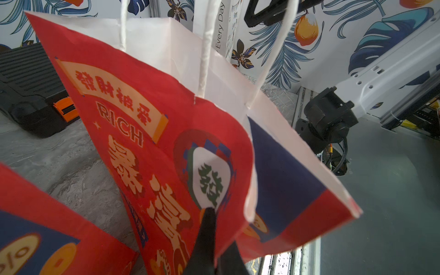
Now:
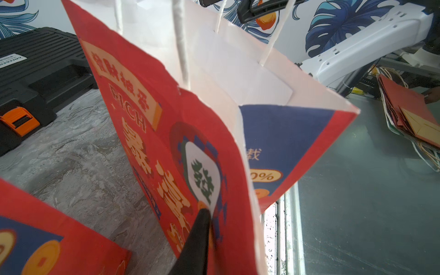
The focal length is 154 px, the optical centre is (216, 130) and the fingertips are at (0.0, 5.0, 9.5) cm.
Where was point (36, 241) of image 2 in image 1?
[56, 244]
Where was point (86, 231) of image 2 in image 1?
[101, 234]
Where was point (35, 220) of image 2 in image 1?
[57, 222]
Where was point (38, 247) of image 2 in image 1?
[58, 249]
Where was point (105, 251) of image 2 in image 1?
[114, 253]
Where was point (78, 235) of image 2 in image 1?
[93, 238]
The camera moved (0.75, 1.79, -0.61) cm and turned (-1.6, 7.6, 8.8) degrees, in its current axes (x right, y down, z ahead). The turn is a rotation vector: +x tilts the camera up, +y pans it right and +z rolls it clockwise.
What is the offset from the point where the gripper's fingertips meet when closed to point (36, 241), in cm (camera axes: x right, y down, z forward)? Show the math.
Match in image 1: (56, 244)
Lens distortion: small
Corrected for the turn = (56, 244) rotated by (1.6, -7.6, -8.8) degrees = (35, 282)
Parallax in y = 282 − 241 = 41 px
Pixels from centre = 282 − 130 = 152 px
Depth = (focal length × move down − pixels from centre × move ahead) ÷ parallax = (154 × 1.79 − 152 × (-0.61)) ÷ 41 = (275.66 − (-92.72)) ÷ 41 = 368.38 ÷ 41 = 9.0 cm
Right of the camera ≈ -10.6 cm
Down from the camera ≈ 6.1 cm
Offset = (right, down, depth) − fingertips = (-10.6, 6.1, 9.0) − (0.0, 5.0, 9.5) = (-10.6, 1.1, -0.5) cm
Between the fingers? no
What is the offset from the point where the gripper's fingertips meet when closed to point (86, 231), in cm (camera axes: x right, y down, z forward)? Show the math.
Match in image 1: (101, 234)
Lens distortion: small
Corrected for the turn = (101, 234) rotated by (1.6, -7.6, -8.8) degrees = (88, 258)
Parallax in y = 258 − 231 = 27 px
Pixels from centre = 258 − 130 = 128 px
Depth = (focal length × move down − pixels from centre × move ahead) ÷ parallax = (154 × 1.79 − 128 × (-0.61)) ÷ 27 = (275.66 − (-78.08)) ÷ 27 = 353.74 ÷ 27 = 13.1 cm
Right of the camera ≈ -11.1 cm
Down from the camera ≈ 8.1 cm
Offset = (right, down, depth) − fingertips = (-11.1, 8.1, 13.1) − (0.0, 5.0, 9.5) = (-11.1, 3.1, 3.6) cm
Between the fingers? no
